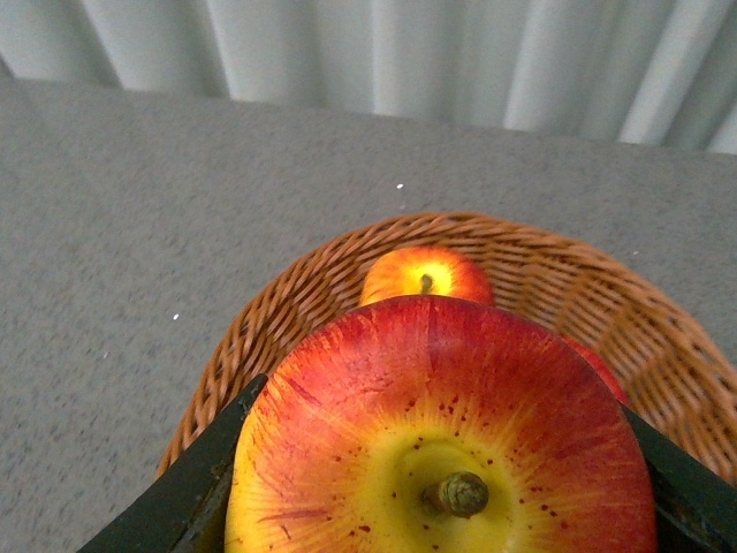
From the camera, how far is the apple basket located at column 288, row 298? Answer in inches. Somewhere near 9.5 in.
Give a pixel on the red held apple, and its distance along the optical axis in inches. column 438, row 461, 2.6 in
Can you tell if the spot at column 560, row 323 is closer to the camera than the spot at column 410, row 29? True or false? true
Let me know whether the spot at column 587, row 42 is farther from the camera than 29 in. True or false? false
